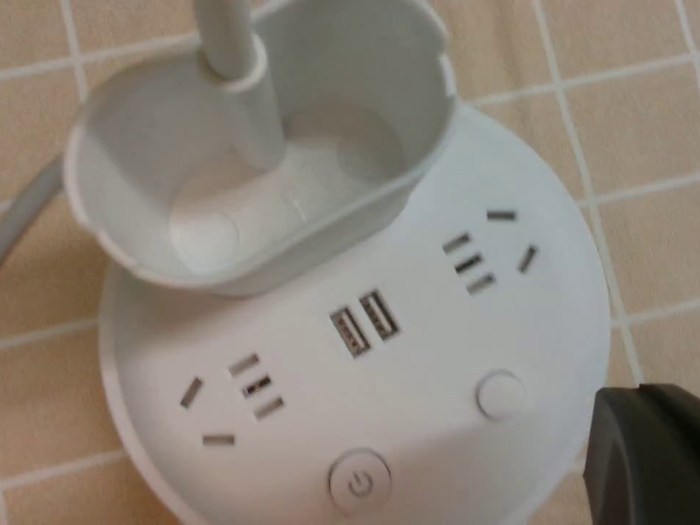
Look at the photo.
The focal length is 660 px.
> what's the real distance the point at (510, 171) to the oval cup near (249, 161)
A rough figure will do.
~7 centimetres.
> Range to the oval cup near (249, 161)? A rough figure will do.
~16 centimetres.
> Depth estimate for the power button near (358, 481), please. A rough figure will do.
~15 centimetres.
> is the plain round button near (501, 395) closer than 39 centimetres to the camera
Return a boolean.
True
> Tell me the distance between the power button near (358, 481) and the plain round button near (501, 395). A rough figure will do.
~4 centimetres.
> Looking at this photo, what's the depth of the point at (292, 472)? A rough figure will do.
~16 centimetres.
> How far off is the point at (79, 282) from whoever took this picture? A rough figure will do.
~19 centimetres.
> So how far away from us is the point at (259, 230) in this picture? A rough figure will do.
~17 centimetres.
